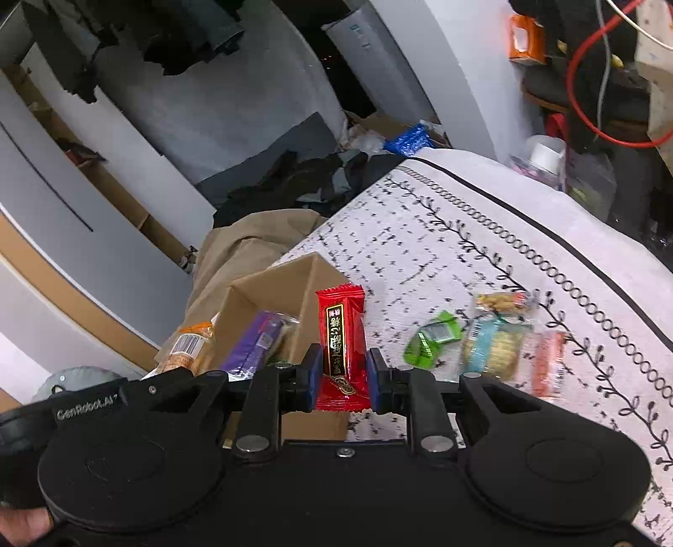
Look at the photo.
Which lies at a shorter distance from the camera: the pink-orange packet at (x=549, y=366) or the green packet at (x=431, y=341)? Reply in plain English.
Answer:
The pink-orange packet is nearer the lens.
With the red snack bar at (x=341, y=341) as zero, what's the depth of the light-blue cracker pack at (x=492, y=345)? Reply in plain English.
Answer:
The light-blue cracker pack at (x=492, y=345) is 8.8 cm farther back.
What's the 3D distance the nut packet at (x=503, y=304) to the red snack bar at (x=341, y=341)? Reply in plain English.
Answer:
17.7 cm or so.
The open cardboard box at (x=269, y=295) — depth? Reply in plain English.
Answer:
Roughly 38.3 cm.
